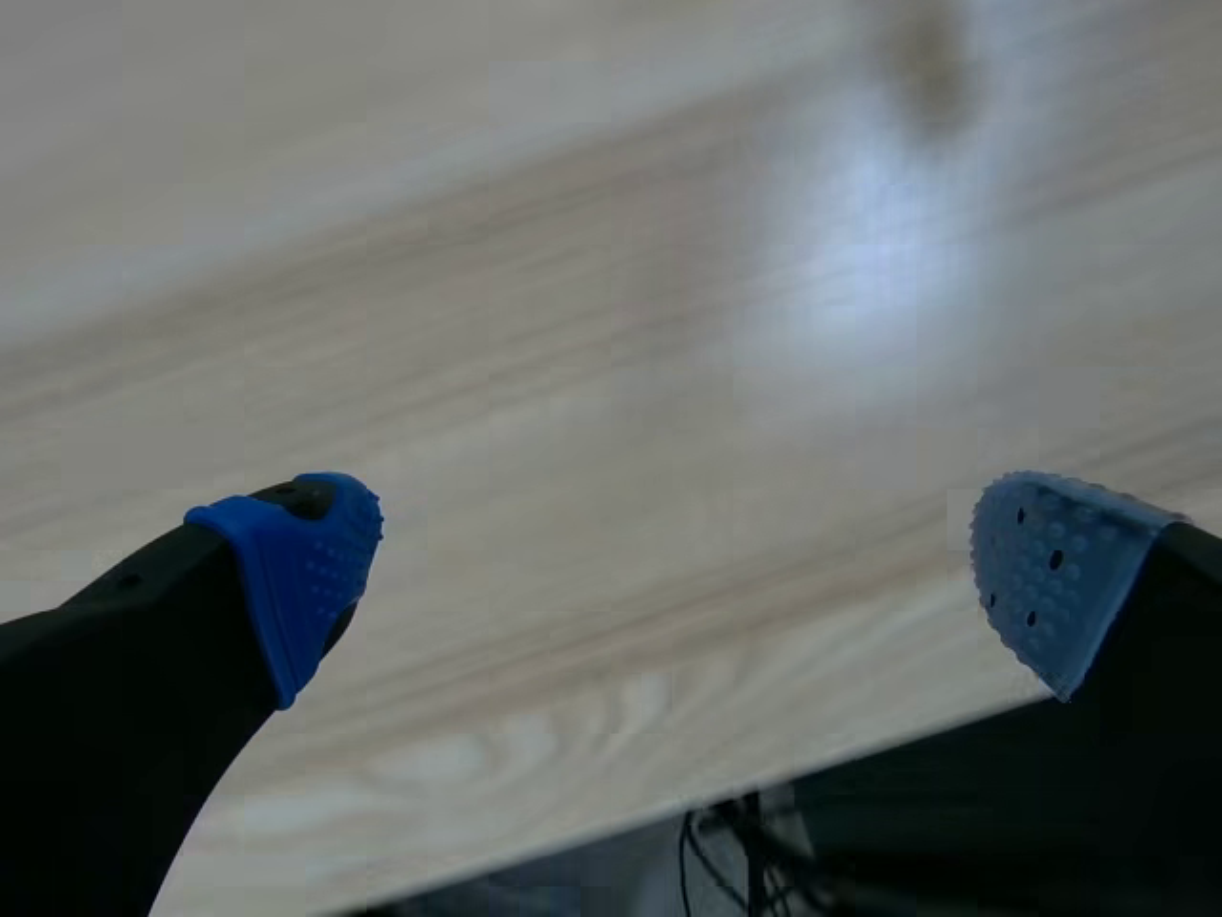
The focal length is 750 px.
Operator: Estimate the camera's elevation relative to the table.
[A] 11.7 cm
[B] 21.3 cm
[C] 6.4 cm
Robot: B
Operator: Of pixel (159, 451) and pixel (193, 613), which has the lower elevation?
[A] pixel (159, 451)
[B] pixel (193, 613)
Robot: A
